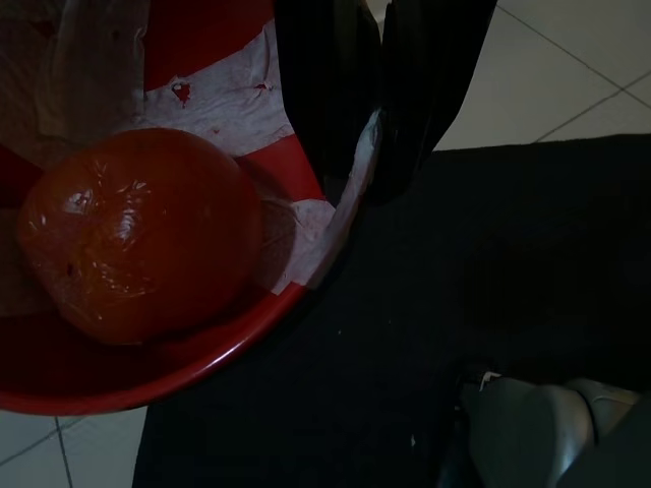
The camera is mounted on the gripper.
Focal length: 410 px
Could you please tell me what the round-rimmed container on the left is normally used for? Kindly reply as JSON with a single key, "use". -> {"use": "holding food or other items"}
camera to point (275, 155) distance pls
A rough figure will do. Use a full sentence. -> By my estimate, point (275, 155) is 14cm from the camera.
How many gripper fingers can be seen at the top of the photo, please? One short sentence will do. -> There are two gripper fingers at the top of the photo.
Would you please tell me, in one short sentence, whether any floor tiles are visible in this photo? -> Yes, some pale floor tiles are visible.
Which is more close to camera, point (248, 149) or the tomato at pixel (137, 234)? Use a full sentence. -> In the comparison between point (248, 149) and the tomato at pixel (137, 234), the closer to the camera is the tomato at pixel (137, 234).
